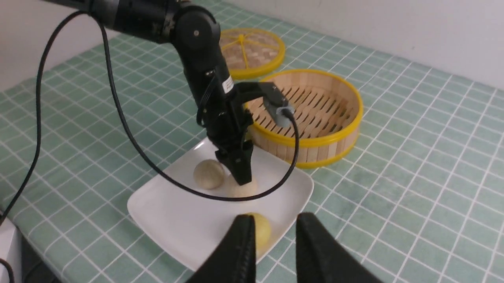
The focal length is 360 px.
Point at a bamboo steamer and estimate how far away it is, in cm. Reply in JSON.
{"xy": [315, 151], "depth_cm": 61.9}
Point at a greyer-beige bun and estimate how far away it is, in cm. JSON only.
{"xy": [209, 173], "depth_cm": 59.0}
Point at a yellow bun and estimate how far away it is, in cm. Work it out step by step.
Pixel: (262, 230)
Opposite edges: (256, 212), (265, 245)
Size in the image = sqrt((265 - 256)^2 + (245 - 212)^2) = 34 px
Physical size: about 4.9 cm
Depth = focal length * physical size / size in the image = 360 * 4.9 / 34 = 51.9 cm
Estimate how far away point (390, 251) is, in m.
0.520
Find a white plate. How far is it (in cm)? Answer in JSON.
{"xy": [177, 212], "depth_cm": 58.4}
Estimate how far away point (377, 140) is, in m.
0.694
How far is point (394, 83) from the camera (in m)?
0.838
